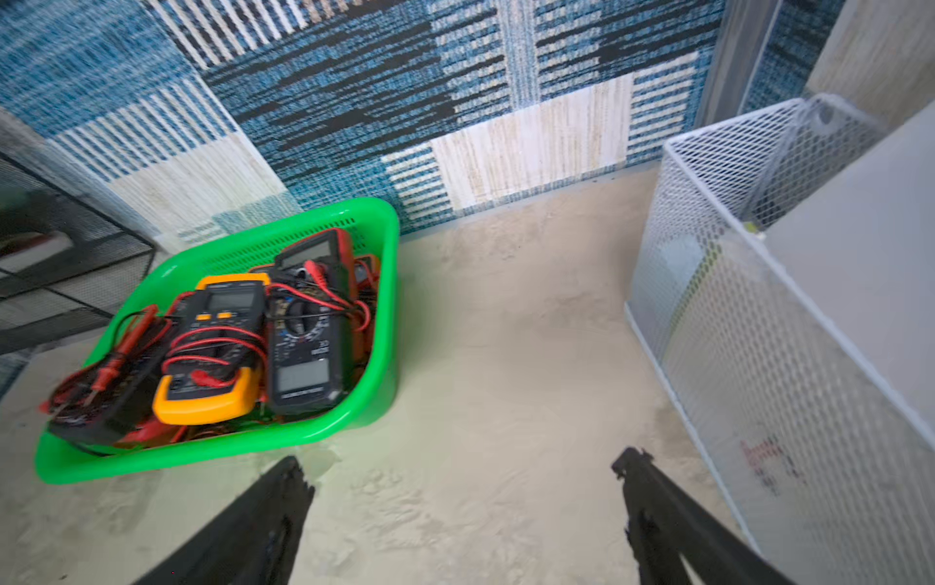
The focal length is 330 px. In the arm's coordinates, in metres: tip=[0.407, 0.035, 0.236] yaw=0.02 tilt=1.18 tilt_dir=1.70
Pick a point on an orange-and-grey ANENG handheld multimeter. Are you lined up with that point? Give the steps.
Orange-and-grey ANENG handheld multimeter: pixel (215, 358)
Going straight down, the gripper lands at: (538, 549)
Error right in the picture ≈ -0.244 m
Error up in the picture ≈ 0.118 m
Picture right, in the arm's axes = (cos(yaw), sin(yaw)) = (cos(0.02), sin(0.02)) = (1.000, 0.020)
Picture up, in the arm's axes = (-sin(yaw), cos(yaw)) = (-0.020, 1.000)
Move = error right × picture right + error up × picture up = -0.244 × (1.000, 0.020) + 0.118 × (-0.020, 1.000) = (-0.246, 0.113) m
Goal = tip + move = (0.407, 0.035) + (-0.246, 0.113) = (0.161, 0.148) m
Distance to move = √((-0.246)² + 0.113²) = 0.271 m
Lined up (within 0.02 m)? 0.271 ≥ 0.02, so no
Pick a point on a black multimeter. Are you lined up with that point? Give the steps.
Black multimeter: pixel (309, 379)
Going straight down, the gripper lands at: (538, 549)
Error right in the picture ≈ -0.155 m
Error up in the picture ≈ 0.097 m
Picture right, in the arm's axes = (cos(yaw), sin(yaw)) = (cos(0.02), sin(0.02)) = (1.000, 0.020)
Picture up, in the arm's axes = (-sin(yaw), cos(yaw)) = (-0.020, 1.000)
Move = error right × picture right + error up × picture up = -0.155 × (1.000, 0.020) + 0.097 × (-0.020, 1.000) = (-0.157, 0.094) m
Goal = tip + move = (0.407, 0.035) + (-0.157, 0.094) = (0.250, 0.129) m
Distance to move = √((-0.157)² + 0.094²) = 0.183 m
Lined up (within 0.02 m)? 0.183 ≥ 0.02, so no
